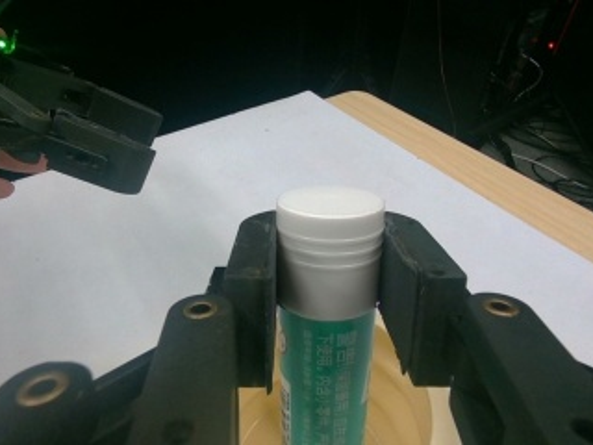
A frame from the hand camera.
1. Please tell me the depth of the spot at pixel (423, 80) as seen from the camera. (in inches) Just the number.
56.5
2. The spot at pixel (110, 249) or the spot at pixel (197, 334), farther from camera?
spot at pixel (110, 249)
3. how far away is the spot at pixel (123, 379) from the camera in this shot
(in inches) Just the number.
2.6
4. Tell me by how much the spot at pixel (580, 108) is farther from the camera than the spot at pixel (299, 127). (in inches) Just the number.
40.5
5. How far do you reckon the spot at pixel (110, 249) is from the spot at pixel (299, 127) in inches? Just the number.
10.3
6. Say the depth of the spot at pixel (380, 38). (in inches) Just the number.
58.3
